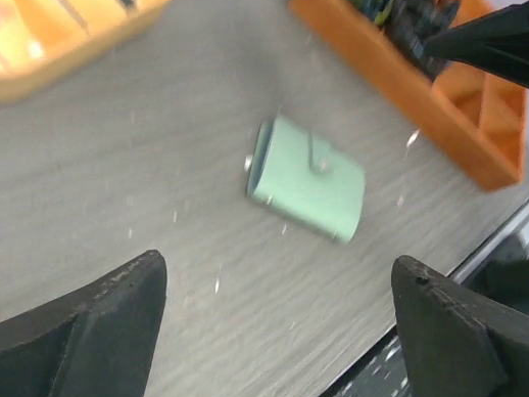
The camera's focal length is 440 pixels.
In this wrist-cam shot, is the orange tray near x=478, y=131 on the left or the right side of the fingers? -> right
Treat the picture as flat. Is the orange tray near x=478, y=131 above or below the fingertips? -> above
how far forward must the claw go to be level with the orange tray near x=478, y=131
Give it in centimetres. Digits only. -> 32.0
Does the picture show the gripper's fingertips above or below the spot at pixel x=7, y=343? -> above
